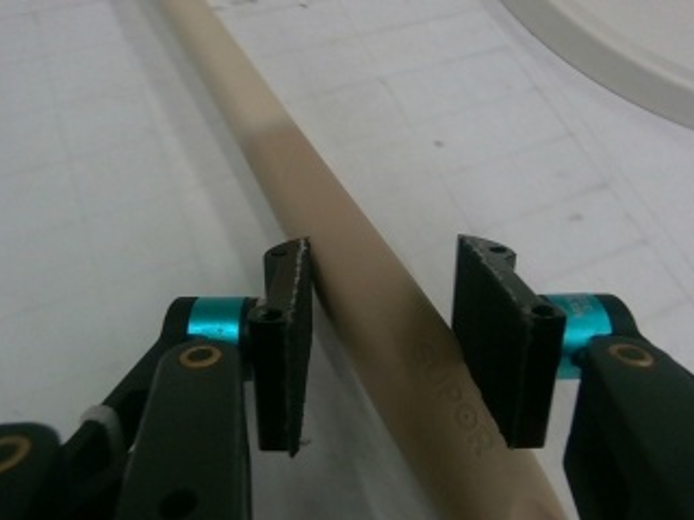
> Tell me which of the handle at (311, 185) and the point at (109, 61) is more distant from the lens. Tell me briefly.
The point at (109, 61), by depth.
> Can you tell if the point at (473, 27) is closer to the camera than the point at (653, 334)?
no
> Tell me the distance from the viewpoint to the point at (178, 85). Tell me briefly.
Its depth is about 138 millimeters.
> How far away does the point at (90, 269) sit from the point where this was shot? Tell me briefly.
Roughly 112 millimeters.
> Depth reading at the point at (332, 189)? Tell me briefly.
Close to 104 millimeters.
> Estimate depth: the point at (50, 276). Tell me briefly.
It's 110 millimeters away.
